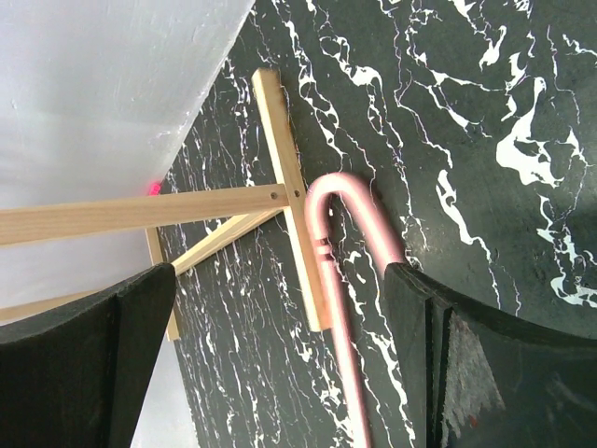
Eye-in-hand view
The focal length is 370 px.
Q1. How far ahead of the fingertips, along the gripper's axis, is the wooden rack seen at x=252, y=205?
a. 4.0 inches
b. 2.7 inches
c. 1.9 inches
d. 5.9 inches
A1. d.

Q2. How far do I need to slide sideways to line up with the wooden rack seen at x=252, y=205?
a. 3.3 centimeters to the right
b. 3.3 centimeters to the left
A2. b.

